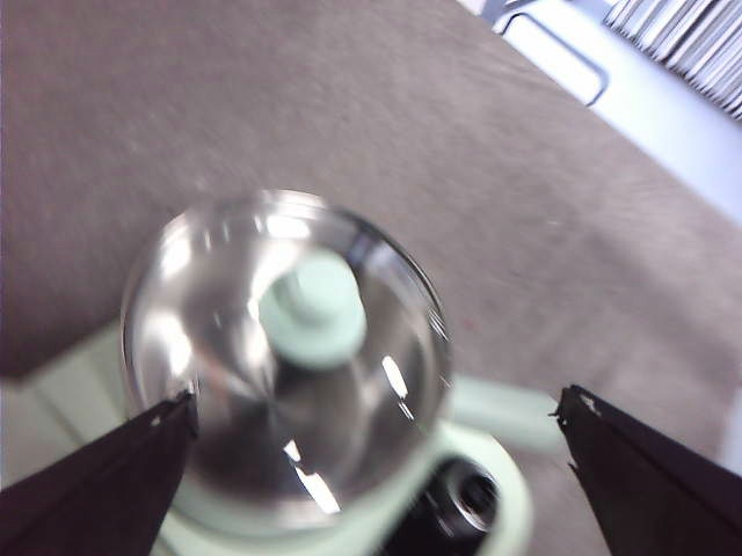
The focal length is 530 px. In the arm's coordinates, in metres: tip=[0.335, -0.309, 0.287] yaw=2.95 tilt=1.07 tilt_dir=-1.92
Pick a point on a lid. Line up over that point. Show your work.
Lid: pixel (320, 390)
Where the gripper would land: (304, 532)
Offset right in the picture ≈ 0.001 m
Offset up in the picture ≈ 0.054 m
Picture right, in the arm's axes = (cos(yaw), sin(yaw)) = (cos(2.95), sin(2.95)) = (-0.982, 0.190)
Picture up, in the arm's axes = (-sin(yaw), cos(yaw)) = (-0.190, -0.982)
Move = offset right · picture right + offset up · picture up = 0.001 · (-0.982, 0.190) + 0.054 · (-0.190, -0.982) = (-0.011, -0.053) m
Target = tip + move = (0.335, -0.309) + (-0.011, -0.053) = (0.324, -0.362) m
Length of the move = √((-0.011)² + (-0.053)²) = 0.054 m
Lined up before the move (within 0.02 m)? 0.054 ≥ 0.02, so no
